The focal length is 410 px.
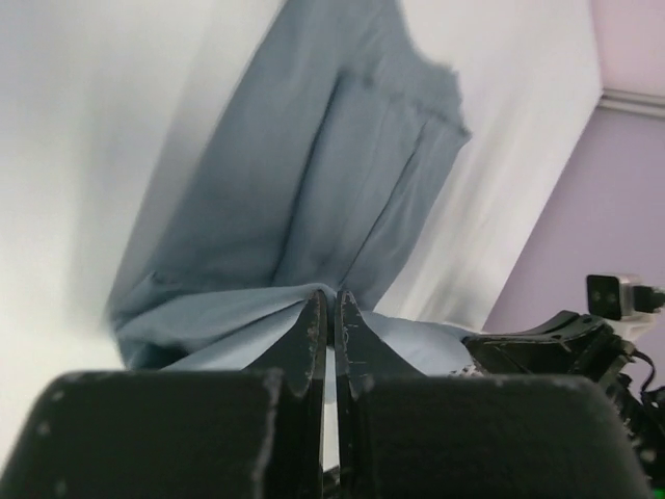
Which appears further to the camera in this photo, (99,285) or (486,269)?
(486,269)

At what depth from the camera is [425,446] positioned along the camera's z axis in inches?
1.22

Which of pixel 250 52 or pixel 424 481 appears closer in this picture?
pixel 424 481

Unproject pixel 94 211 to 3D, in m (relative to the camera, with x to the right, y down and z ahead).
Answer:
(-0.116, -0.016, 0.195)

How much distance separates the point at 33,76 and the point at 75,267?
88mm

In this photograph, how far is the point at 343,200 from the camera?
31.4 centimetres

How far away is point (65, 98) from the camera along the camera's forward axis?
0.17m

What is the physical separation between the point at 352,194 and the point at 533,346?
206mm

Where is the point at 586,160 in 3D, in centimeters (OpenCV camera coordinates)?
(47.9, -16.1, 77.1)

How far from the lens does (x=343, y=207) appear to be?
31.8 centimetres

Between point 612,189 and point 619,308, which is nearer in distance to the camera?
point 619,308

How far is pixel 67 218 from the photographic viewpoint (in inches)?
7.40

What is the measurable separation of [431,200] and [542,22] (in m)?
0.24

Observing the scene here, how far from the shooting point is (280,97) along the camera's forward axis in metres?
0.23

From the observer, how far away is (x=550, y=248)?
78.9 cm

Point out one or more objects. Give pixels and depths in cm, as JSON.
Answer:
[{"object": "t-shirt", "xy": [312, 177], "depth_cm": 28.6}]

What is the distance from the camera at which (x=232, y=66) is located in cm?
21.2

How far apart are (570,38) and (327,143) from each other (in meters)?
0.45
